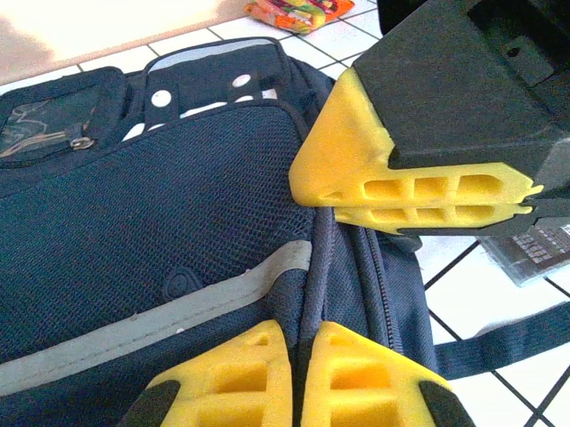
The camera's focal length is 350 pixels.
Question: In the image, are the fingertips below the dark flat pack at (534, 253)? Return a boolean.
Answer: true

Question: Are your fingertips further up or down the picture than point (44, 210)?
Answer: down

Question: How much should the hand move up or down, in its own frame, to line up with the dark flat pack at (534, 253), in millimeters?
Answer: 83 mm down

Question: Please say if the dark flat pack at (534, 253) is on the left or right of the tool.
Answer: right

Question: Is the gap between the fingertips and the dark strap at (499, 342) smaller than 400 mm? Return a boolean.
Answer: true

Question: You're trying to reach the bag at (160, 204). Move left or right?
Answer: left

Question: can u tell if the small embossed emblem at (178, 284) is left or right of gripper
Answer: left

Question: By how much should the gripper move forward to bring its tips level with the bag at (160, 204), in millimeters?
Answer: 83 mm

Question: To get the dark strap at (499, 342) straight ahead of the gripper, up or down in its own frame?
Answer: down

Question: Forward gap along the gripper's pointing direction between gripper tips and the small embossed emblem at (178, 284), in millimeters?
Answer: 41 mm

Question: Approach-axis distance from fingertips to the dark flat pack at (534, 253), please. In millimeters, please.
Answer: 175 mm

